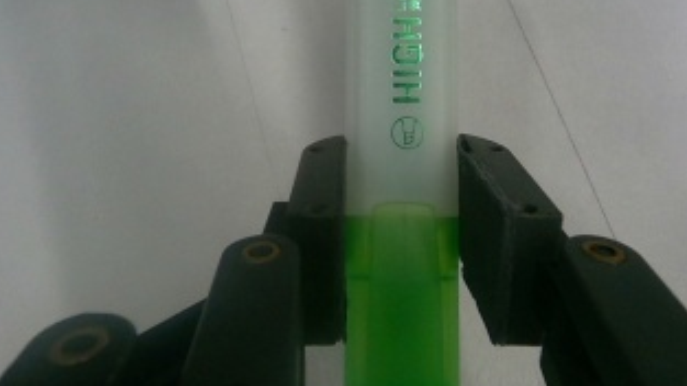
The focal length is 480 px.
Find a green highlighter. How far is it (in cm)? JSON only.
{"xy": [402, 341], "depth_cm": 7.9}
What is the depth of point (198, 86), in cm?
15.7
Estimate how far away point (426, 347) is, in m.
0.080
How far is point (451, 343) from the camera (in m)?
0.082
